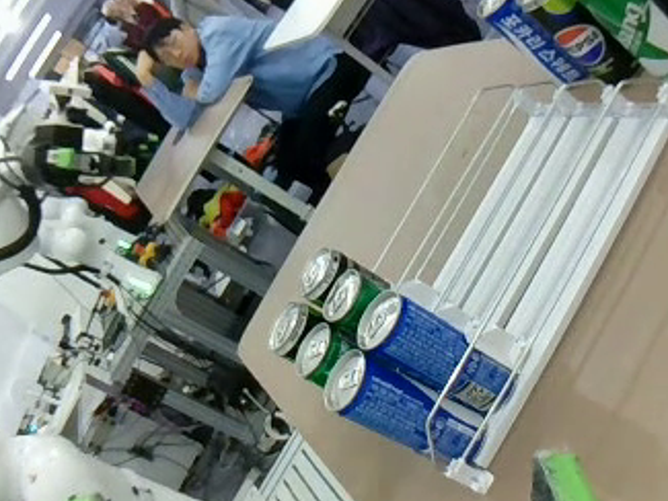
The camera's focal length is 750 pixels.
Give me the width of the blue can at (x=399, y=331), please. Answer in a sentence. The real-world width of the blue can at (x=399, y=331) is close to 5.1 centimetres.
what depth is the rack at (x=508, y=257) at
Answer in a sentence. Looking through the camera, the rack at (x=508, y=257) is about 71.7 centimetres away.
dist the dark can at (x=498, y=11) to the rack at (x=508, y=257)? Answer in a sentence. The 3D distance between the dark can at (x=498, y=11) and the rack at (x=508, y=257) comes to 25.3 centimetres.
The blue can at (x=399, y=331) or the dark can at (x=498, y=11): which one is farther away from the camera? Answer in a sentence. Seen from the camera, of the blue can at (x=399, y=331) and the dark can at (x=498, y=11) the further one is the dark can.
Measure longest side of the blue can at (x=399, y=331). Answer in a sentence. The overall length of the blue can at (x=399, y=331) works out to 13.5 centimetres.
